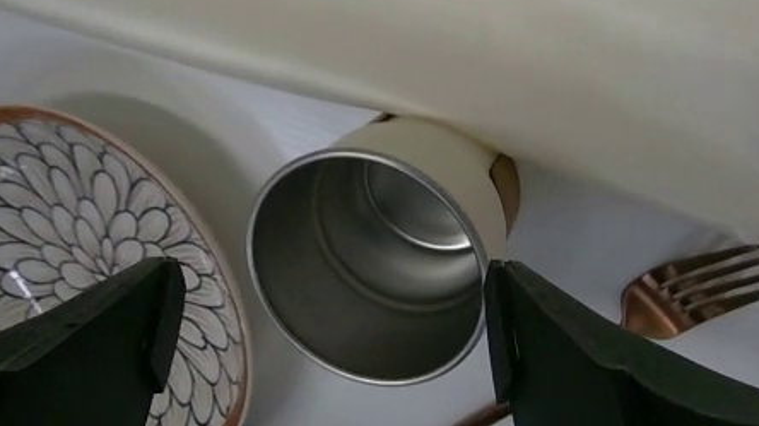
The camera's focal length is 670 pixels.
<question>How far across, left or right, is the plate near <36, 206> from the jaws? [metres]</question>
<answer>0.164 metres left</answer>
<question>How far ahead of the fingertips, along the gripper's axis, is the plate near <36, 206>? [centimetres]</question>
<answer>~13.6 centimetres</answer>
